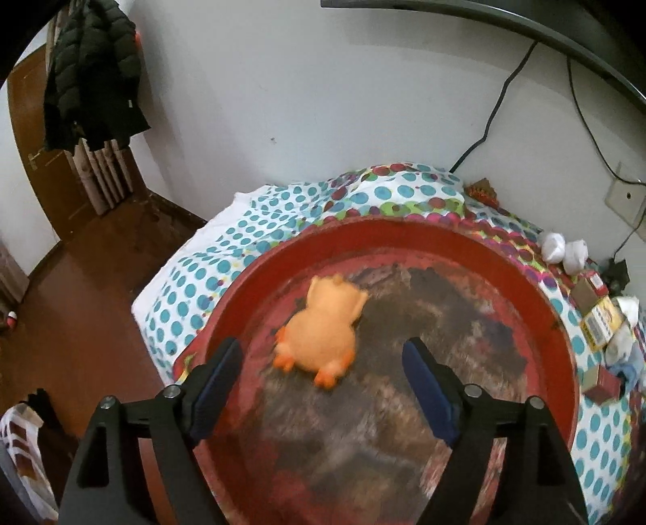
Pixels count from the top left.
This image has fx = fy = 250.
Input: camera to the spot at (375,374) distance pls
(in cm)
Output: The camera is 18 cm from the spot at (375,374).
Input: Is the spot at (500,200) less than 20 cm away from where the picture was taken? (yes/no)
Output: No.
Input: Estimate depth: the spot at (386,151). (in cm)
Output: Maybe 43 cm.
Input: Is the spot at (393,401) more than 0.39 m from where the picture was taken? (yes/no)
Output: No.
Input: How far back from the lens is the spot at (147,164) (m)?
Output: The camera is 1.33 m from the spot at (147,164).
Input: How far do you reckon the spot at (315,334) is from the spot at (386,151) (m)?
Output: Roughly 0.41 m in a straight line.
